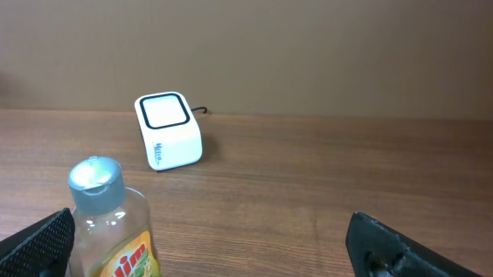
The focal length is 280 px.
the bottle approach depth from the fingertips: 5.7 cm.
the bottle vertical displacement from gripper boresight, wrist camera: 7.9 cm down.
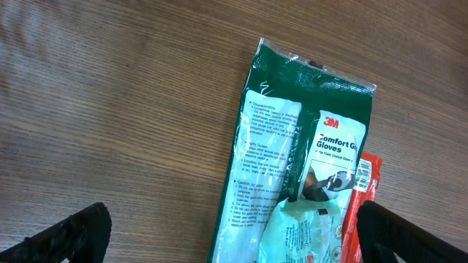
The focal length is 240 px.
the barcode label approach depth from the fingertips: 12.8 cm.
